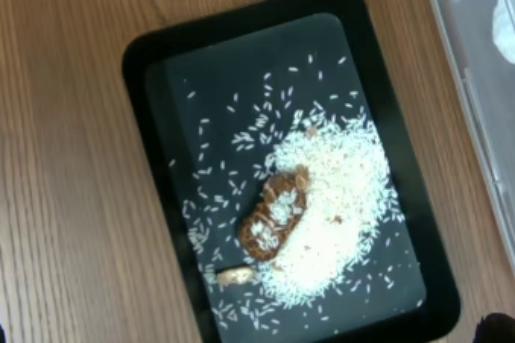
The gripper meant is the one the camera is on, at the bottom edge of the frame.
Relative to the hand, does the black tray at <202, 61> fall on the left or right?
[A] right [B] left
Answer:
[B]
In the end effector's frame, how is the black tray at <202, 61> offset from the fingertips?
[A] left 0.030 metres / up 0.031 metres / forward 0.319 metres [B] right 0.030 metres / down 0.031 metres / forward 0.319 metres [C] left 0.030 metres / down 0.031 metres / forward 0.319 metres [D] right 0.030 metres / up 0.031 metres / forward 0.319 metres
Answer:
[C]
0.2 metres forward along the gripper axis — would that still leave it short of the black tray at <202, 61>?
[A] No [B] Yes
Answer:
[B]
